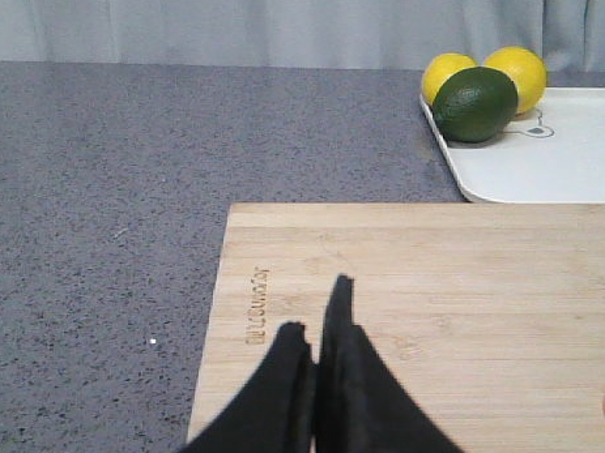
Prompt: The wooden cutting board @ 471,332 — depth?
Response: 0.342 meters

Prompt: Can you tell how far the point at 107,261 is from the camera?
Response: 0.428 meters

Prompt: Is the point at 170,122 out past 0.29 meters from the camera?
Response: yep

